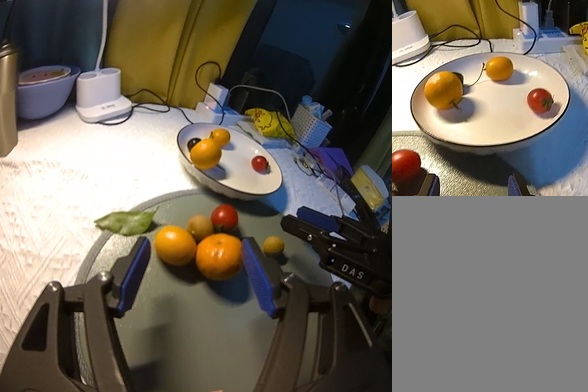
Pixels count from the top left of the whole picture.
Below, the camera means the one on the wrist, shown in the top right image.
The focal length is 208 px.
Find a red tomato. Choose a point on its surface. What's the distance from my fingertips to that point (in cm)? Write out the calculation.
Where the fingertips would meet: pixel (475, 181), depth ~ 12.9 cm
Red tomato: pixel (540, 100), depth ~ 20.1 cm
Forward = object depth - fingertip depth = 20.1 - 12.9 = 7.2 cm
Right of the fingertips ~ 6.5 cm
Down from the fingertips ~ -6.0 cm
Distance = sqrt(forward**2 + right**2 + down**2) = sqrt(7.2**2 + 6.5**2 + (-6.0)**2) = 11.4 cm
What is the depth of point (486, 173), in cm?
17.8
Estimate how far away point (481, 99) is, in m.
0.25
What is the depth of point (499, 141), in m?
0.20
